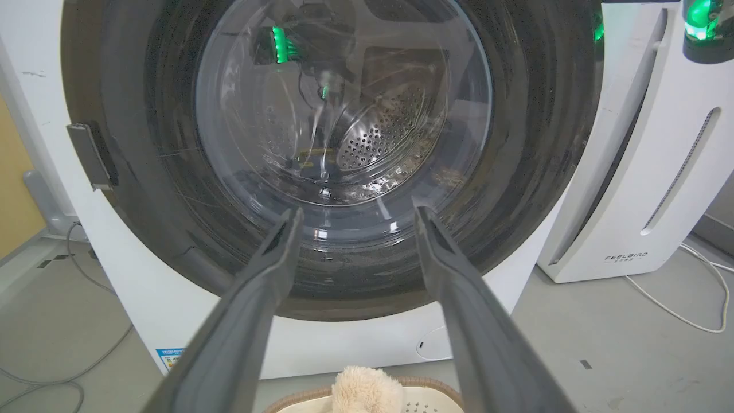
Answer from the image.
| camera depth of the washing machine door at column 344, row 114 | 32.4 cm |
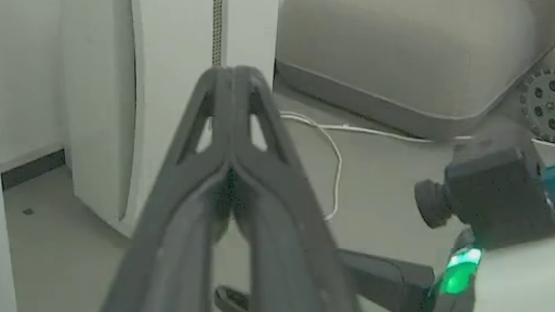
| camera depth of pixel column 75, row 161 | 102.6 cm |
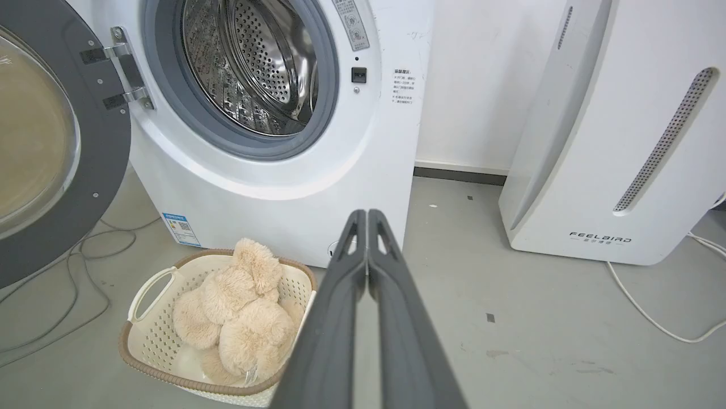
| camera depth of pixel column 516, row 391 | 49.7 cm |
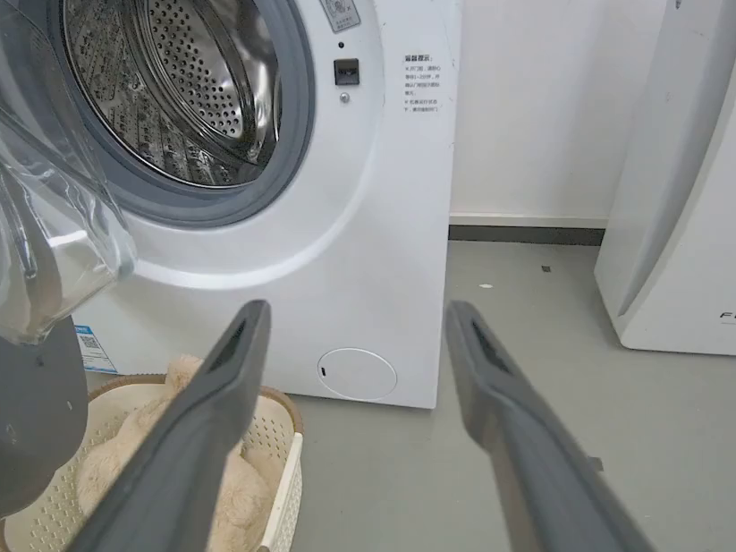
| camera depth of pixel column 481, row 535 | 51.8 cm |
